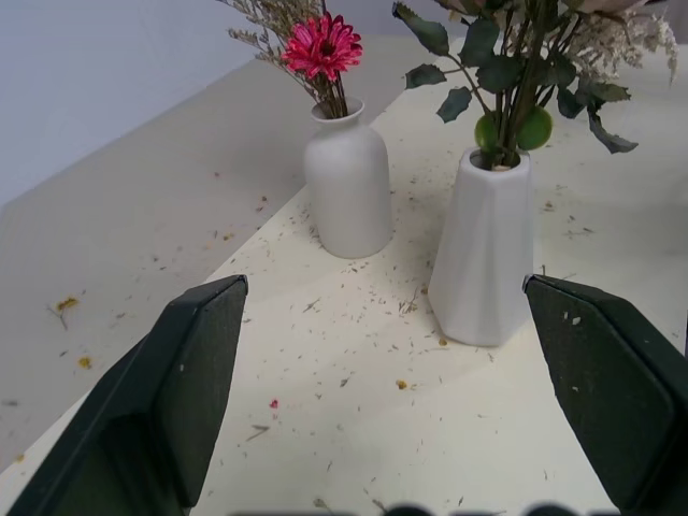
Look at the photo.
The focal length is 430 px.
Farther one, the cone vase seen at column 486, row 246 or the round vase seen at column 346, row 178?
Given the cone vase seen at column 486, row 246 and the round vase seen at column 346, row 178, the farther one from the lens is the round vase.
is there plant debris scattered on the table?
Yes, small dry bits of plant are scattered across it.
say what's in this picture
Two white vases holding flowers and greenery stand on a pale surface littered with plant debris, with dark gripper fingers in the foreground.
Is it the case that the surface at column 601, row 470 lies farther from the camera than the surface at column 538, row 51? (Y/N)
N
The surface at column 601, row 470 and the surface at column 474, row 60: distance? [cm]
The surface at column 601, row 470 and the surface at column 474, row 60 sit about 20 cm from each other.
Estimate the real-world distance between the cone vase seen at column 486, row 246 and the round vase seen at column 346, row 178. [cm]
The distance separating the cone vase seen at column 486, row 246 and the round vase seen at column 346, row 178 is roughly 14 cm.
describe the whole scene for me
A pale tabletop is strewn with bits of dried plants and petals, and two white vases stand towards the back. The left one holds a pinkish-red flower with dried stems, and the right one holds a bunch with dark green leaves. Two dark gripper fingers reach in from the left and right sides.
